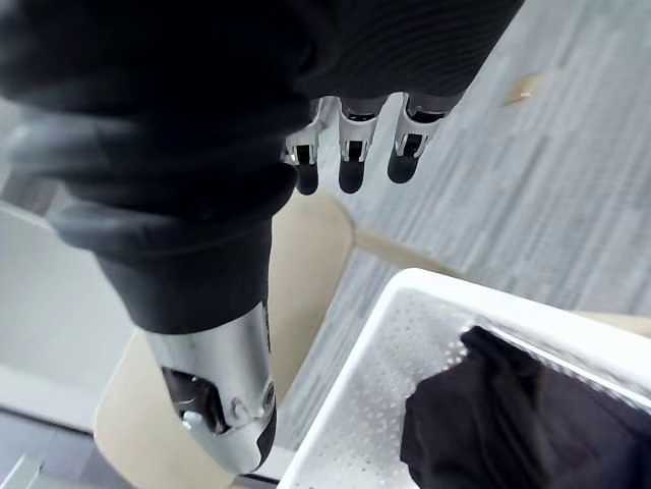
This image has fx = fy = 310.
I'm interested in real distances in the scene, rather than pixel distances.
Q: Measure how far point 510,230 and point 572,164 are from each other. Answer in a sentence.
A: From point 510,230 to point 572,164 it is 7.5 inches.
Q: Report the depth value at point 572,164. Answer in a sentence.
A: The range from the camera to point 572,164 is 27.7 inches.
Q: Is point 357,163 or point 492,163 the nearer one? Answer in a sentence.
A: Looking at point 357,163 and point 492,163, what sits nearer the lens is point 357,163.
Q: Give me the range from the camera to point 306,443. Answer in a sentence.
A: The depth of point 306,443 is 10.9 inches.
